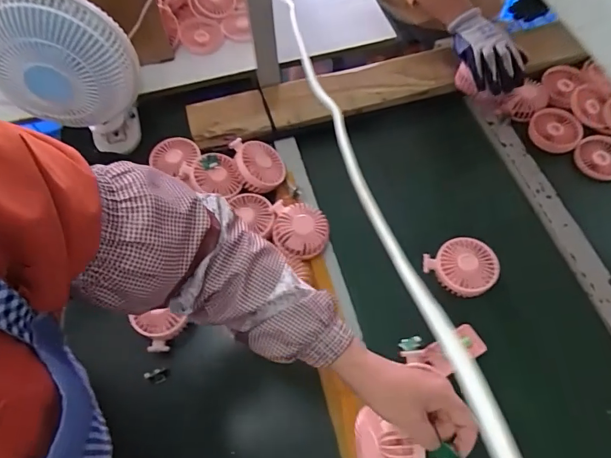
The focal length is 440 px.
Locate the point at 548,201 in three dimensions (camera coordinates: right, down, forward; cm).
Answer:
(42.7, -4.7, 78.1)

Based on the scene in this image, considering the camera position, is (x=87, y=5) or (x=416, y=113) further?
(x=416, y=113)

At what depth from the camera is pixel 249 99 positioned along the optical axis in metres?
0.851

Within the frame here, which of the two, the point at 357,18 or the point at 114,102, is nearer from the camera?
the point at 114,102

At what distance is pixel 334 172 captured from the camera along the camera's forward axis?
904mm

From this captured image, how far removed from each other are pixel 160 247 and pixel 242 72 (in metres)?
0.643

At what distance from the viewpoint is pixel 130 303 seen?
1.153ft

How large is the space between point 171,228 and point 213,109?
55.2 centimetres

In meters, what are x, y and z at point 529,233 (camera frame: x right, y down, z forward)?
(0.419, 0.009, 0.834)

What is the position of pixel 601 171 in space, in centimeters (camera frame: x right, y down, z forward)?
(54.3, -10.6, 81.8)

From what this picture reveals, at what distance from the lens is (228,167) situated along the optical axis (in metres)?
0.760

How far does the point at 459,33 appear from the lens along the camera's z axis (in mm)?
809

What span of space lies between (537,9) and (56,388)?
1.094 meters

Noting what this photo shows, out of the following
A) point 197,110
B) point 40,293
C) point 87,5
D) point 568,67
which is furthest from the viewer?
point 568,67

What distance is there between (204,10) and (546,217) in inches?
31.90

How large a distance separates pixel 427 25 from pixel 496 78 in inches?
23.32

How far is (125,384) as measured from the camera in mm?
785

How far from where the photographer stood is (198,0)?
0.981 metres

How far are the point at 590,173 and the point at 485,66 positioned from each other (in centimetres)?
29.3

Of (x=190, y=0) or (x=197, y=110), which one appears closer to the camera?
(x=197, y=110)

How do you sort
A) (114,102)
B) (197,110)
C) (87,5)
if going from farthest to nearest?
(197,110) → (114,102) → (87,5)

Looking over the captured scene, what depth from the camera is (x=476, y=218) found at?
1.026m

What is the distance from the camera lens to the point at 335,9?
3.289ft
